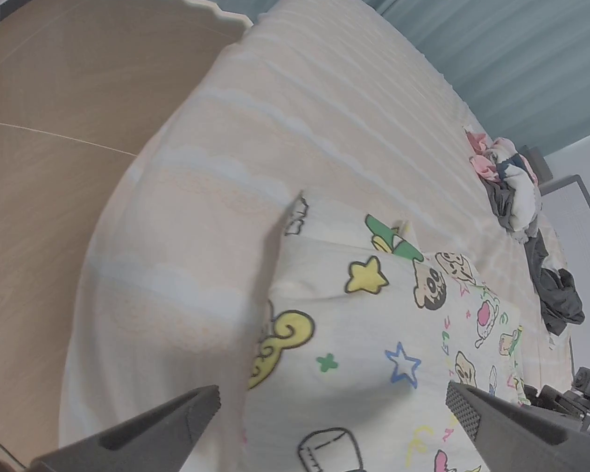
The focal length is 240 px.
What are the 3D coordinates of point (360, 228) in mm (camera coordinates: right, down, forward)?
(38, -5, 140)

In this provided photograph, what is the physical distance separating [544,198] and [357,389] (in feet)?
7.29

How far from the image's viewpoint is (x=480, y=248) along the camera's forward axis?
12.29 inches

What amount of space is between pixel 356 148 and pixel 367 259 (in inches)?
6.23

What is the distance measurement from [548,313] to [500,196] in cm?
41.8

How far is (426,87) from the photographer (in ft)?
1.83

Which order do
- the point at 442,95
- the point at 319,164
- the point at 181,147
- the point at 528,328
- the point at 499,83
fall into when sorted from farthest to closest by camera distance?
the point at 499,83, the point at 442,95, the point at 528,328, the point at 319,164, the point at 181,147

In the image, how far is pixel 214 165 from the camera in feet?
0.50

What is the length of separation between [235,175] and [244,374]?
115mm

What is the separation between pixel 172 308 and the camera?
10.4cm

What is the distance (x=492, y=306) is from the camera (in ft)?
0.57

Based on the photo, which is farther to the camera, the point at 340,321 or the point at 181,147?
the point at 181,147

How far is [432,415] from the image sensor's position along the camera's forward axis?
0.09 m

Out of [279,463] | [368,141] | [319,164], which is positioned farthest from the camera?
[368,141]

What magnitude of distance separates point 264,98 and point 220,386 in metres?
0.21

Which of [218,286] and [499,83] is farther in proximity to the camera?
[499,83]

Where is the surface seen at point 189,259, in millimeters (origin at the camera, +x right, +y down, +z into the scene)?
(-53, 11, 117)

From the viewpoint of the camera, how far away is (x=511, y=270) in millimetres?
387

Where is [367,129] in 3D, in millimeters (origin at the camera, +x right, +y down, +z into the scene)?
(79, -124, 262)

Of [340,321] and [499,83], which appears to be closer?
[340,321]

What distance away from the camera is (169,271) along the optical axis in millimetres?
112

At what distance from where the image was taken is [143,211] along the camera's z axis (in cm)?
12.7

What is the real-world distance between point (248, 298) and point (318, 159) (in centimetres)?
12.9
